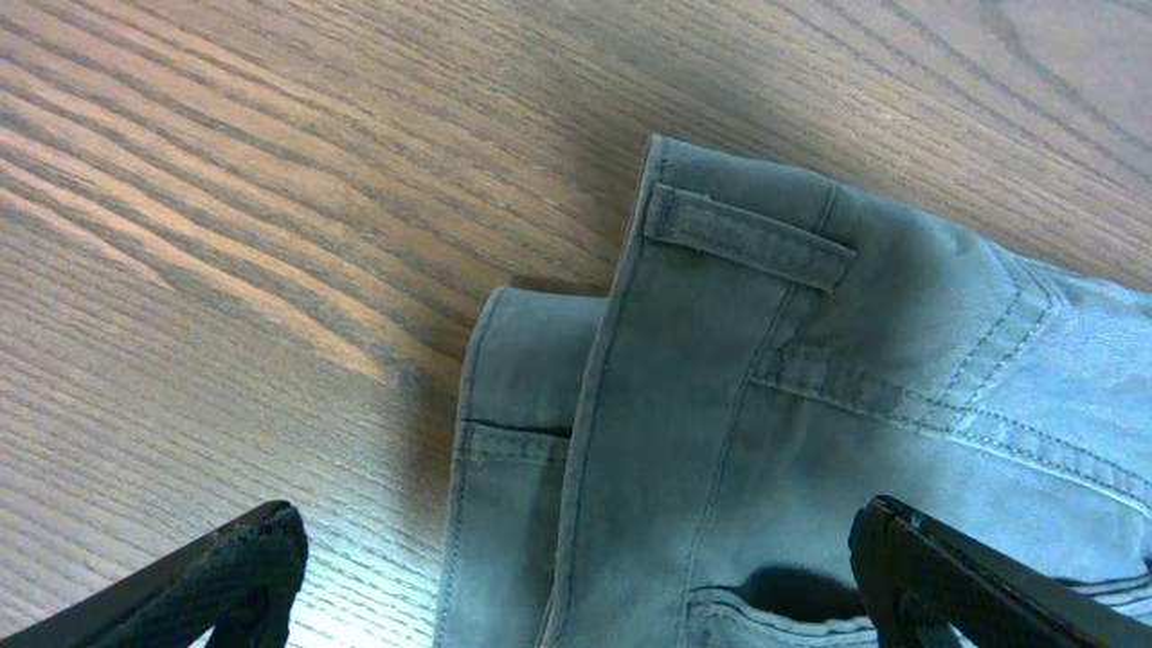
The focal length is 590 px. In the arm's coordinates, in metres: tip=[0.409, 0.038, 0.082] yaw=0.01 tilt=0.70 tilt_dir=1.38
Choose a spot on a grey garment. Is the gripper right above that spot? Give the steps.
Grey garment: at (837, 359)
Spot straight below the gripper: (531, 498)
Offset right in the picture ≈ 0.099 m
Offset up in the picture ≈ 0.044 m
Picture right, in the arm's axes = (cos(yaw), sin(yaw)) = (cos(0.01), sin(0.01)) = (1.000, 0.010)
Picture up, in the arm's axes = (-sin(yaw), cos(yaw)) = (-0.010, 1.000)
Move = offset right · picture right + offset up · picture up = 0.099 · (1.000, 0.010) + 0.044 · (-0.010, 1.000) = (0.099, 0.045) m
Target = tip + move = (0.409, 0.038) + (0.099, 0.045) = (0.508, 0.083) m
Length of the move = √(0.099² + 0.045²) = 0.109 m
Lined up (within 0.02 m)? 0.109 ≥ 0.02, so no
